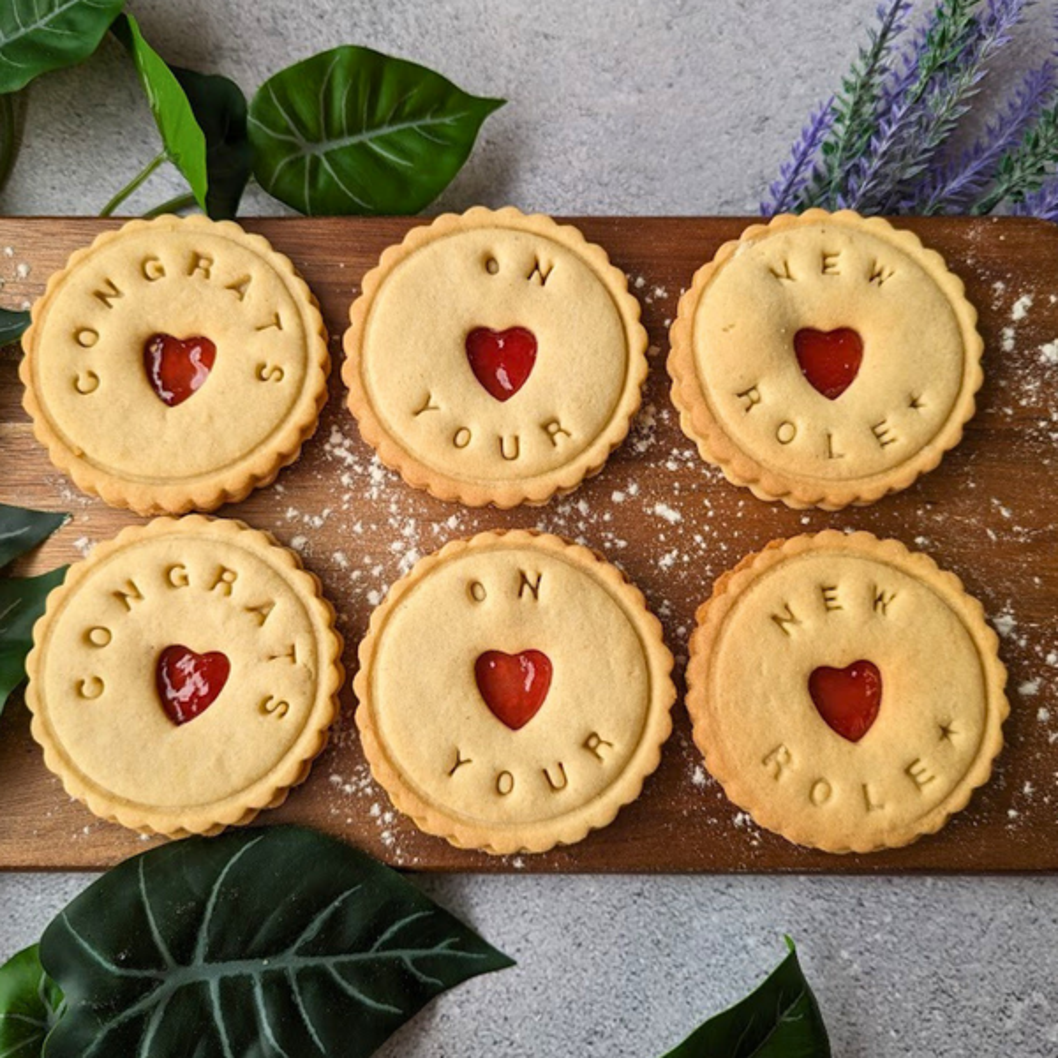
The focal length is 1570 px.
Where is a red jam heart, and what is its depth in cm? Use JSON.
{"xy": [514, 685], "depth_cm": 33.4}
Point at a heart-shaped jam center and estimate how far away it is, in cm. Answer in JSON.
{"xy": [847, 697], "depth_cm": 33.4}
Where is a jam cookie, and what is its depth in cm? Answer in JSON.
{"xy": [847, 690], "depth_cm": 33.4}
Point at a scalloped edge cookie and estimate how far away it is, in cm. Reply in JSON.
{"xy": [267, 783], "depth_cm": 32.8}
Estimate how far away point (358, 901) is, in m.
0.329
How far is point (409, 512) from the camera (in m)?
0.345
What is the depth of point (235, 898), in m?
0.328
